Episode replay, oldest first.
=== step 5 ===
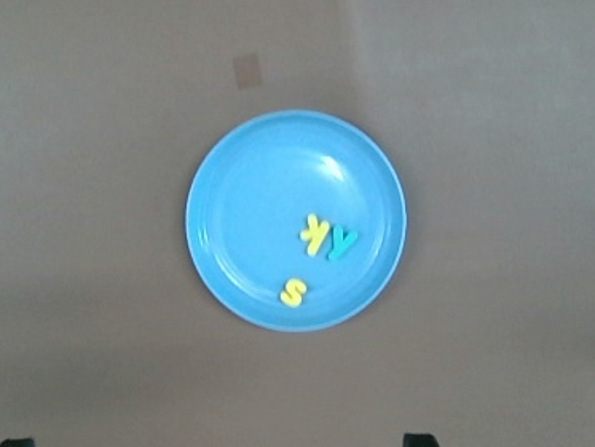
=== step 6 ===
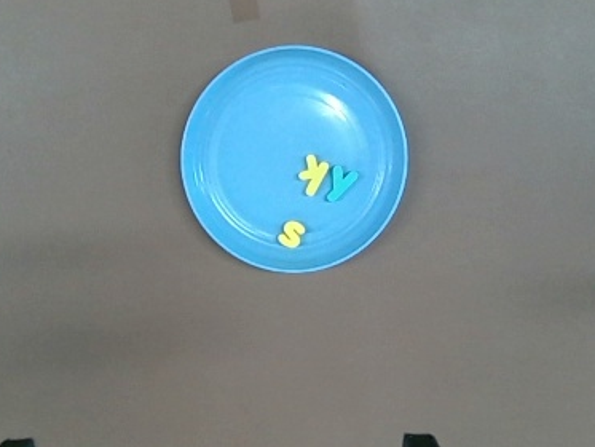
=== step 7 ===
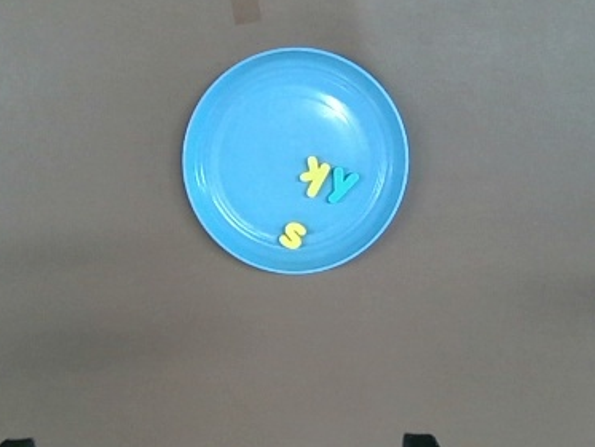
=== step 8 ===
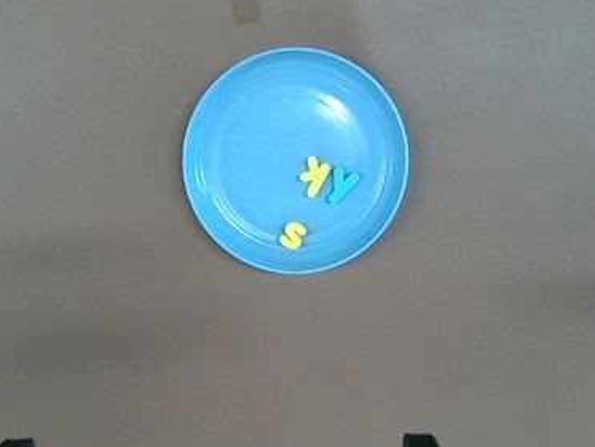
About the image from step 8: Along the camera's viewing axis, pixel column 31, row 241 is 56.7 cm out.
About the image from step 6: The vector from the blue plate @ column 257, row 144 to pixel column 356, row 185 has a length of 9.6 cm.
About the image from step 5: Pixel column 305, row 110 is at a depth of 54.7 cm.
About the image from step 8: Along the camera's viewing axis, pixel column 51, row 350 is 58.5 cm out.
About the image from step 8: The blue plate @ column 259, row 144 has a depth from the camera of 55.4 cm.
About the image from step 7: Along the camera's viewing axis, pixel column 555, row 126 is 56.9 cm out.
